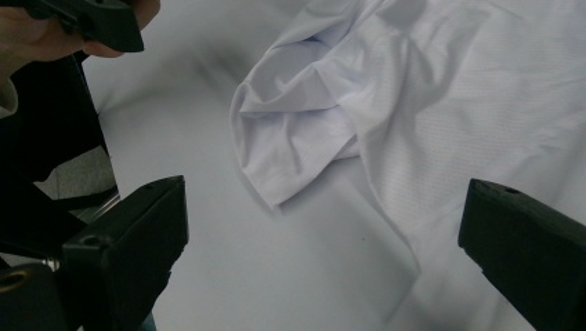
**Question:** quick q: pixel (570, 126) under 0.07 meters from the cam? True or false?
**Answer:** False

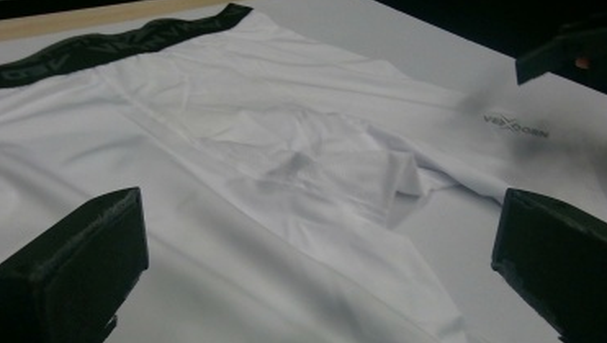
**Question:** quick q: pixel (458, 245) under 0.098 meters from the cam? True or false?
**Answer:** False

